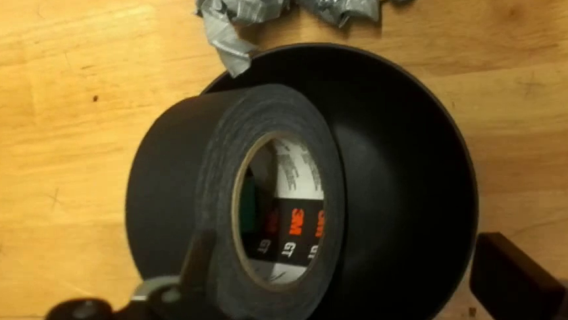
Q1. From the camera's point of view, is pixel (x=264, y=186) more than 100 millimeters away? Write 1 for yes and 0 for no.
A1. 1

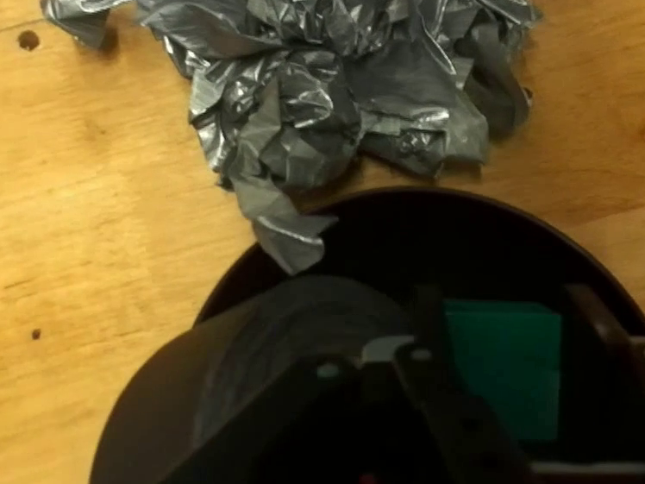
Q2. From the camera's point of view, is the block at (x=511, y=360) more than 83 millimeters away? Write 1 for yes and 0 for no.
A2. 1

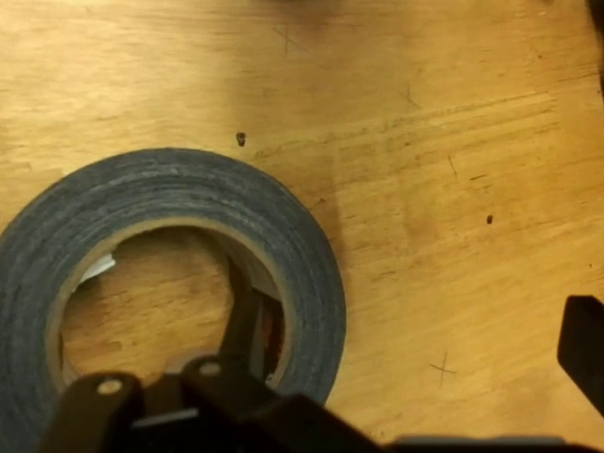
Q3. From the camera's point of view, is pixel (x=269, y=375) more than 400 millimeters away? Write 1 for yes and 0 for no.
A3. 0

